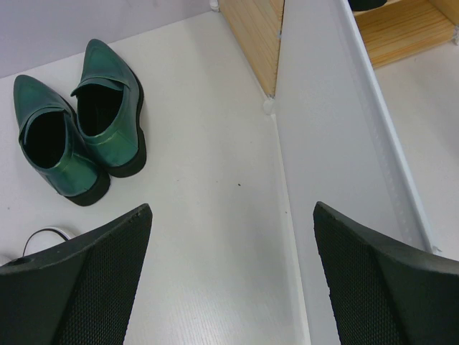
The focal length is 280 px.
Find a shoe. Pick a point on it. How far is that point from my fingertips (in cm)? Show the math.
Where the fingertips would meet: at (230, 208), depth ≈ 14.9 cm
Shoe: at (109, 93), depth ≈ 46.8 cm
Forward = object depth - fingertip depth = 46.8 - 14.9 = 31.9 cm
Right of the fingertips ≈ -20.7 cm
Down from the fingertips ≈ -15.3 cm
Straight-line distance = sqrt(forward^2 + right^2 + down^2) = sqrt(31.9^2 + (-20.7)^2 + (-15.3)^2) = 41.0 cm
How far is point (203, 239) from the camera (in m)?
0.433
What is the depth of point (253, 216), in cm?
44.3
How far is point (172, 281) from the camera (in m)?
0.412
